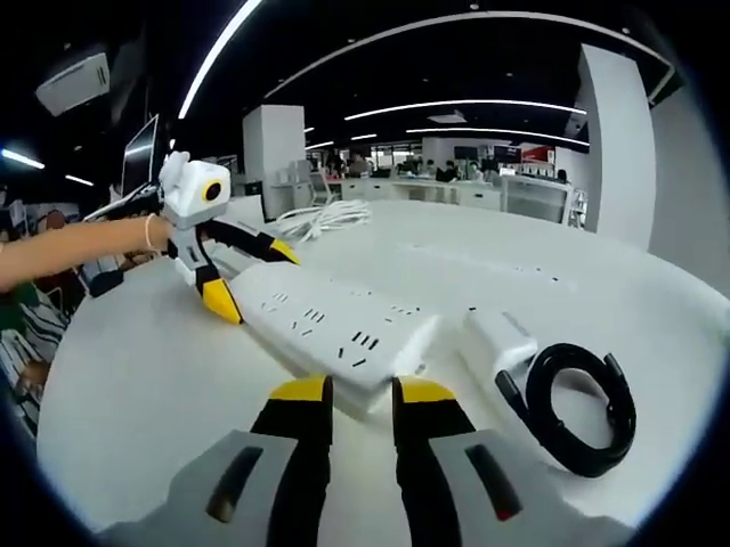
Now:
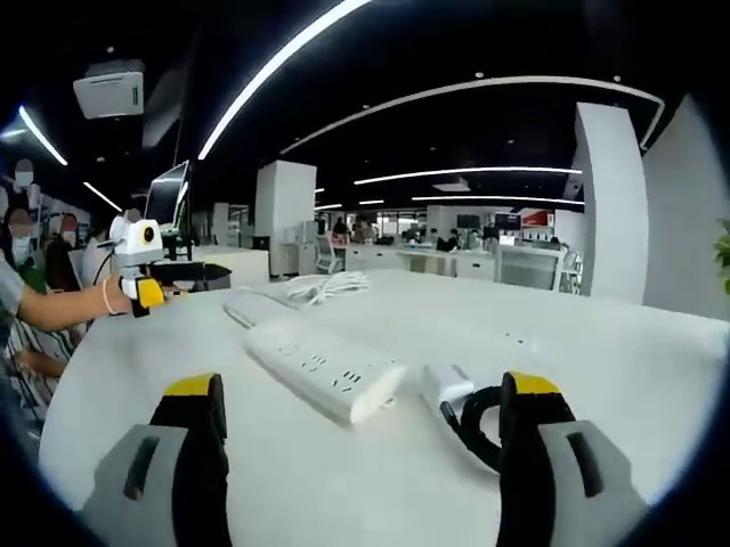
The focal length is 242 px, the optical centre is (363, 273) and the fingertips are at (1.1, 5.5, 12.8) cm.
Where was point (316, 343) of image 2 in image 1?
[313, 294]
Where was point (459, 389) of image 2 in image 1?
[520, 351]
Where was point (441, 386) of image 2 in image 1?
[498, 350]
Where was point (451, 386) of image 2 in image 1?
[510, 349]
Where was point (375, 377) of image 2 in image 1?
[401, 342]
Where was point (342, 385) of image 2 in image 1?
[352, 356]
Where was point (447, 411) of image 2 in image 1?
[508, 387]
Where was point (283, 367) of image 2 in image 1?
[268, 329]
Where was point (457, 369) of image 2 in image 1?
[512, 321]
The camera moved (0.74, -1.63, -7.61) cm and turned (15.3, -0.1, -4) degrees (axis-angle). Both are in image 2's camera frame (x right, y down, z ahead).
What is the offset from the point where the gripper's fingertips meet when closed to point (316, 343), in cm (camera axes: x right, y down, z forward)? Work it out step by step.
In image 1: (313, 294)
Lens distortion: too large to triangulate
Estimated depth: about 26.7 cm
Right of the camera: about -5.4 cm
Down from the camera: about 8.1 cm
From the fingertips = (right, down, depth) - fingertips = (-5.4, 8.1, 26.7) - (1.1, 5.5, 12.8) = (-6.5, 2.6, 13.9) cm
Would closing now pinch that exact spot? no
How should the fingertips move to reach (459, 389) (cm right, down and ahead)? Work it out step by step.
In image 1: (520, 351)
Lens distortion: too large to triangulate
Estimated depth: about 17.1 cm
Right of the camera: about 7.8 cm
Down from the camera: about 9.5 cm
From the fingertips = (right, down, depth) - fingertips = (7.8, 9.5, 17.1) - (1.1, 5.5, 12.8) = (6.7, 4.0, 4.3) cm
Would closing now pinch that exact spot? no
